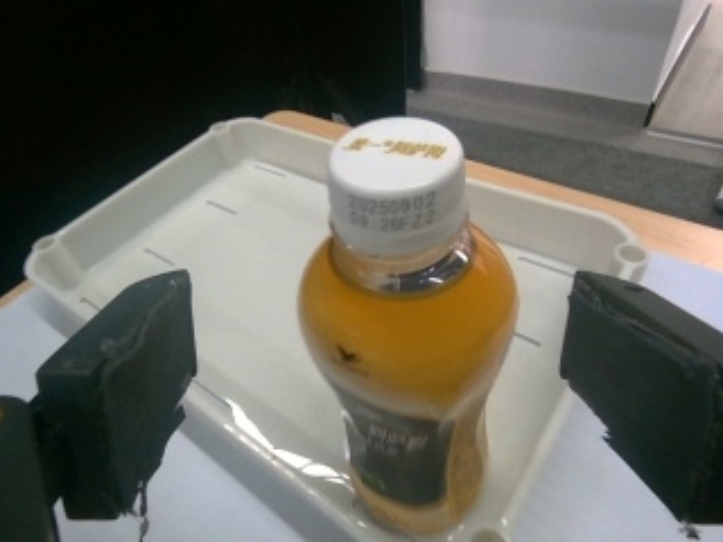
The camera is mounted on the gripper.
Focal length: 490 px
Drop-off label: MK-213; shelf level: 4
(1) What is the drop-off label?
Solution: The drop-off label is MK-213.
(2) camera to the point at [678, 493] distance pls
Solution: Roughly 71 millimeters from the viewpoint.
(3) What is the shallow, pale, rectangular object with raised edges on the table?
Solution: Tray
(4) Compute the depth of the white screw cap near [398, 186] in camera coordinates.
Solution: Close to 97 millimeters.
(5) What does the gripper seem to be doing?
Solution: Reaching to grasp a drink bottle
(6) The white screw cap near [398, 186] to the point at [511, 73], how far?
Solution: Roughly 1693 millimeters in a straight line.
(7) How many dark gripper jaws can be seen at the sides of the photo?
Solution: Two jaws
